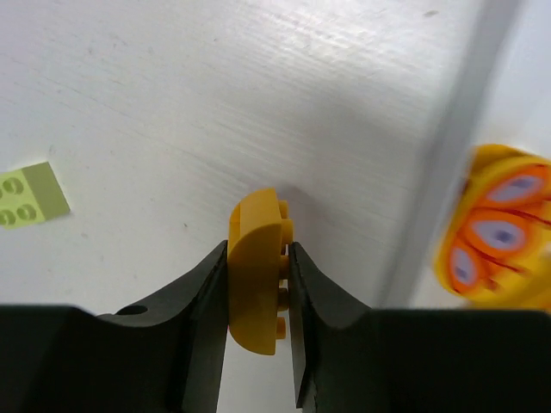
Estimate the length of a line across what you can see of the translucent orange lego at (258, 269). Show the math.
True span ≈ 6.8 cm
Edge pixels: (253, 351), (263, 190)
Span in the image = √((263 - 253)² + (351 - 190)²) = 161 px
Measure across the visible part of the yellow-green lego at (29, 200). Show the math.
True span ≈ 3.1 cm
Edge pixels: (21, 168), (36, 223)
Span in the image = √((36 - 21)² + (223 - 168)²) = 57 px
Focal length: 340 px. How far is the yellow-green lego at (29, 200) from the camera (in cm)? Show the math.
Depth = focal length × true span / span in the image = 340 × 3.1 / 57 = 18.5 cm
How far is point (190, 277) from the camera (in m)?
0.101
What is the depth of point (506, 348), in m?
0.032
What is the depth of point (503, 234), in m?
0.131
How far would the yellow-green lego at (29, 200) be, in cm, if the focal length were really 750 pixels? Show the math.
Depth = focal length × true span / span in the image = 750 × 3.1 / 57 = 40.8 cm
